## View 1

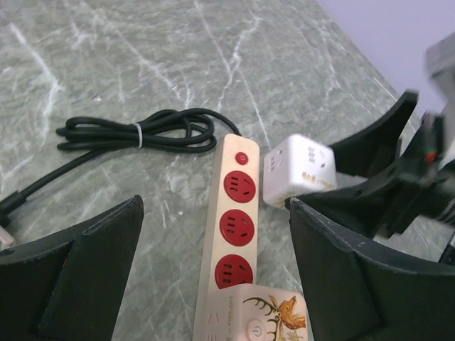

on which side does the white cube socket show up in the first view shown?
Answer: right
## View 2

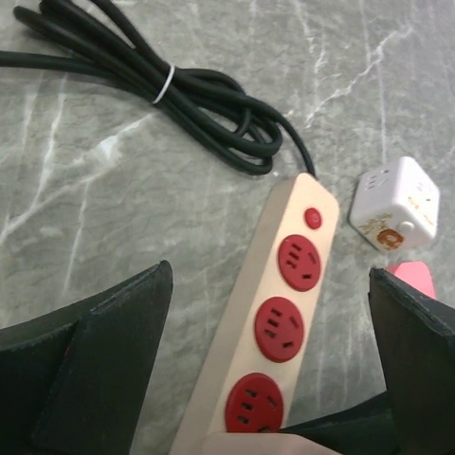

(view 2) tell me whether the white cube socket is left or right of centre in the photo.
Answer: right
